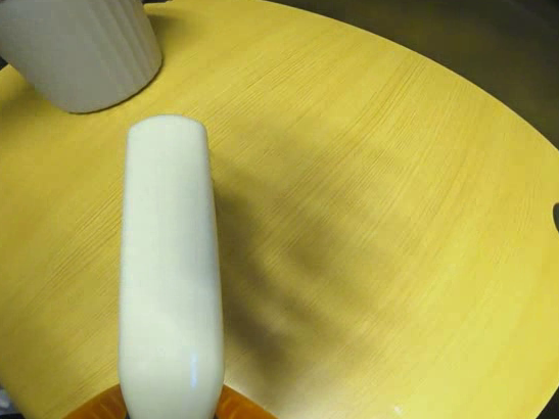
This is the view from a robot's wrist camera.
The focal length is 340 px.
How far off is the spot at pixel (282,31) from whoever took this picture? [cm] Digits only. 44.0
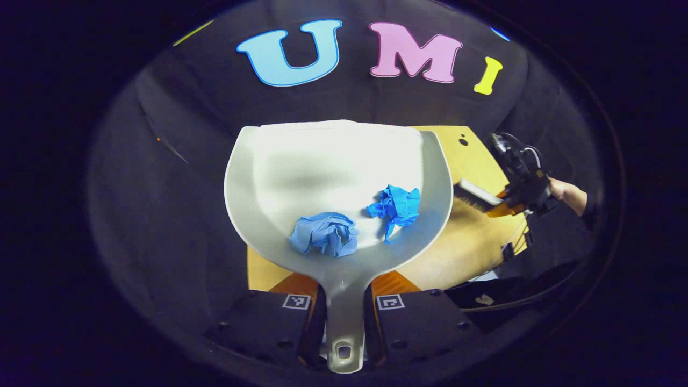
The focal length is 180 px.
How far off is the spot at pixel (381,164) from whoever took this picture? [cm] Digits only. 15.7
